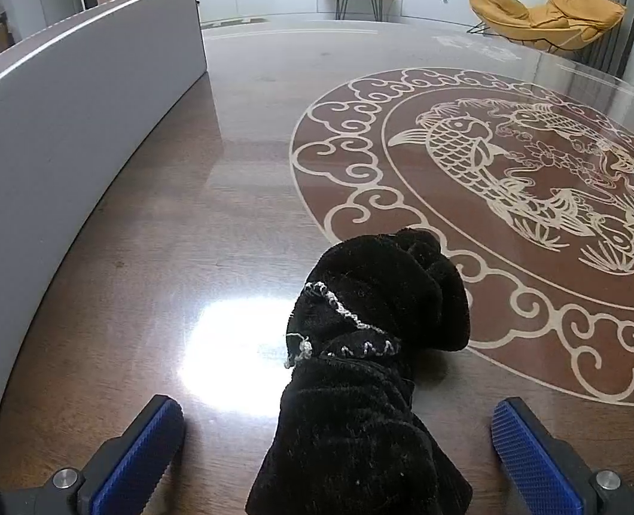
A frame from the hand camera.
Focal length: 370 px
[request] How distant is point (x=167, y=298) from the black velvet pouch near (x=368, y=393)?
[reply] 0.104 meters.
[request] What depth does the camera see point (x=596, y=73) at?
[reply] 0.387 meters.
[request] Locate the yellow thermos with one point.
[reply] No yellow thermos visible.
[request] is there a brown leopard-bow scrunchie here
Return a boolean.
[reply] False
[request] Point to a round fish ornament, then give the depth in m.
[reply] (x=535, y=191), 0.187 meters
